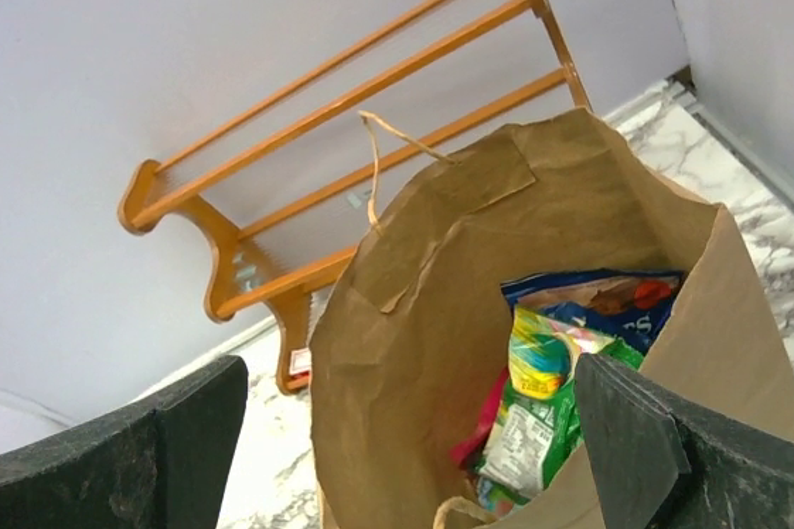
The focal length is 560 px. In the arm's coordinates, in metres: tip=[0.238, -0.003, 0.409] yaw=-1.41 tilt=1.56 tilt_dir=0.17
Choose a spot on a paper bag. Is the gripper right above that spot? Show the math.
Paper bag: at (405, 364)
Going straight down, the gripper lands at: (555, 486)
Offset right in the image ~ -0.122 m
Offset up in the image ~ 0.136 m
Image right, in the arm's axes = (cos(yaw), sin(yaw)) = (cos(-1.41), sin(-1.41)) = (0.160, -0.987)
Image up, in the arm's axes = (-sin(yaw), cos(yaw)) = (0.987, 0.160)
Move = offset right * image right + offset up * image up = -0.122 * (0.160, -0.987) + 0.136 * (0.987, 0.160) = (0.115, 0.142) m
Target = tip + move = (0.238, -0.003) + (0.115, 0.142) = (0.353, 0.139) m
Length of the move = sqrt(0.115**2 + 0.142**2) = 0.183 m
Lined up (within 0.02 m)? 0.183 >= 0.02, so no
